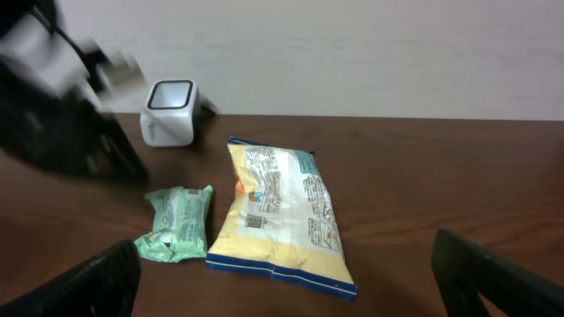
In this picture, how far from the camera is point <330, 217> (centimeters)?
About 29 cm.
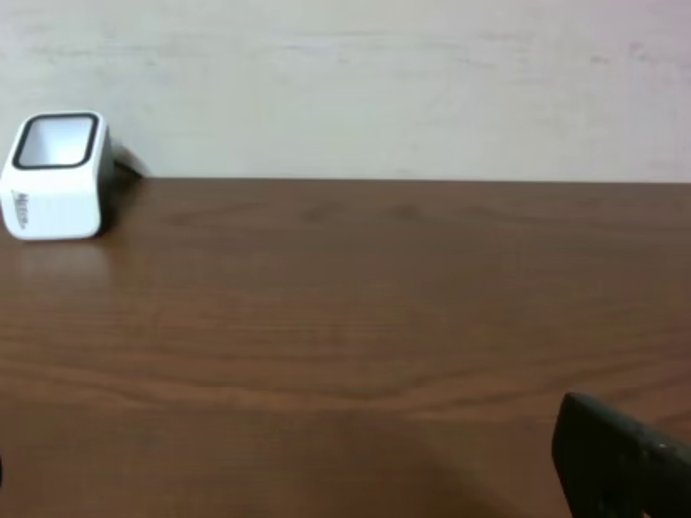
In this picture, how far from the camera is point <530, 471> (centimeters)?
About 30 cm.
